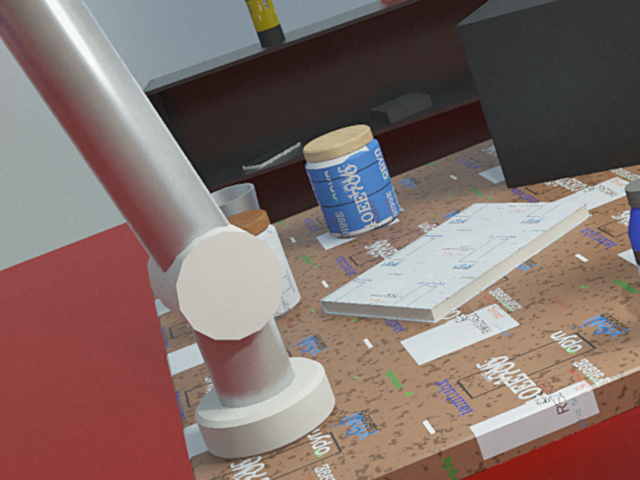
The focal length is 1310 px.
Query: Please estimate how far the book at pixel (455, 261) lies from the jar at pixel (351, 182). Measure in m. Format: JSON
Result: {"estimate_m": 0.25}
Query: The jar at pixel (351, 182): how long? Measure in m. Format: JSON
Result: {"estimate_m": 0.12}
Query: Width across the jar at pixel (351, 182), please. Measure in m. Format: JSON
Result: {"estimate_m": 0.09}
Query: From the camera's point of view, is the jar at pixel (351, 182) or the book at pixel (455, 261) farther away? Format: JSON
Result: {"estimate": "jar"}
